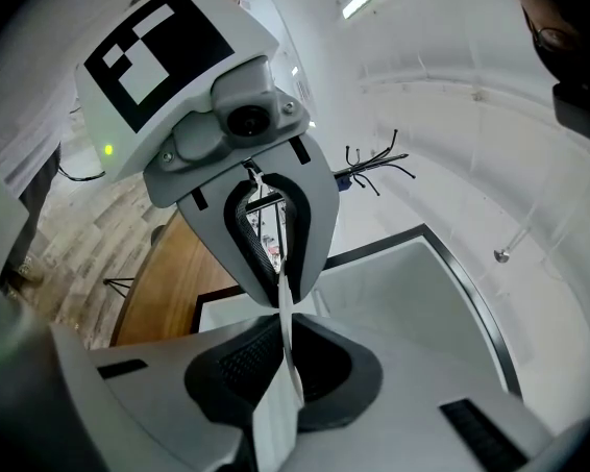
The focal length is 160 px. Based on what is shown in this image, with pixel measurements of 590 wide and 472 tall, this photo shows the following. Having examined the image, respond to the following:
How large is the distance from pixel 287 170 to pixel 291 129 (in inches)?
1.14

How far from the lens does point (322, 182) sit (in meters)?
0.108

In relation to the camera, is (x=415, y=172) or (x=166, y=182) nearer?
(x=166, y=182)

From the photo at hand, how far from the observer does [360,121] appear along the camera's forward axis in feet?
12.898

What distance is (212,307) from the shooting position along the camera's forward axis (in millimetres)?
275

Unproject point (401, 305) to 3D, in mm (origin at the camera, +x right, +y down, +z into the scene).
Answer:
(264, 171, 329)

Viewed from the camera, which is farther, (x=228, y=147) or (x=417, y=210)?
(x=417, y=210)

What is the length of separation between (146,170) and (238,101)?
8.9cm

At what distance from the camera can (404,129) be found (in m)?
2.919

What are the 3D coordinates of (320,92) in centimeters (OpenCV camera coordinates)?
(74.3, -393.3, 339.3)

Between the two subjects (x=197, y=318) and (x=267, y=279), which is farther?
(x=197, y=318)

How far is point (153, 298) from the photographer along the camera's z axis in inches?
8.26

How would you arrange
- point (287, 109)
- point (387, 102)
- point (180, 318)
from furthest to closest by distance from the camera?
point (387, 102), point (180, 318), point (287, 109)

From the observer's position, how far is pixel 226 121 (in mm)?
73

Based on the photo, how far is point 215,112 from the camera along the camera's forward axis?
0.067 m

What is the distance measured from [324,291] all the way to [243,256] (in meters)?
0.211

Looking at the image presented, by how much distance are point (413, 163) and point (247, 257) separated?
460.8 cm

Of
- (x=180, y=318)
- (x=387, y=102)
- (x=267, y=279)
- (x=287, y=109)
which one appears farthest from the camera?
(x=387, y=102)

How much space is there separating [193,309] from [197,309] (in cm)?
1.4

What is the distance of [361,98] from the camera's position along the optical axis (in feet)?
11.489

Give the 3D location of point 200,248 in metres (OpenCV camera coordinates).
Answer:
(-0.247, 0.033, 0.371)

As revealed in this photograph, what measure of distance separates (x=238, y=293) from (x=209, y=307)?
0.241ft

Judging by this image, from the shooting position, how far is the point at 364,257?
0.807 feet
